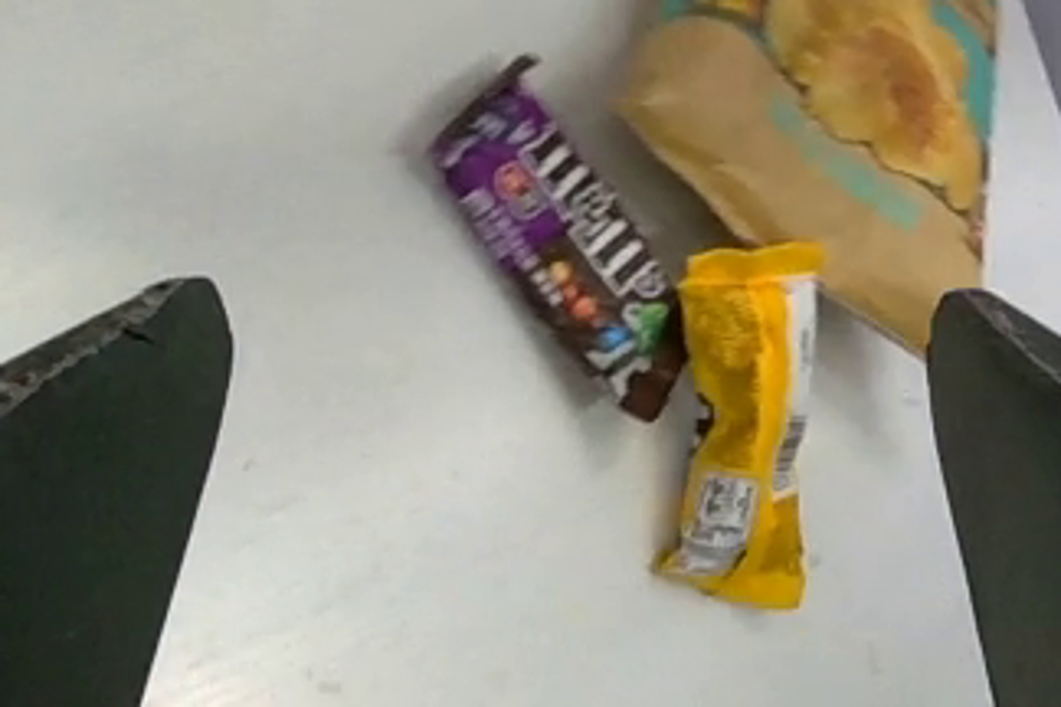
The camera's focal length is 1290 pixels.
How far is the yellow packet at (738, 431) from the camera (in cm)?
46.5
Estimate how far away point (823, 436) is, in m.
0.535
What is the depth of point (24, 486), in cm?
10.1
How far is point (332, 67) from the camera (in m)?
0.413
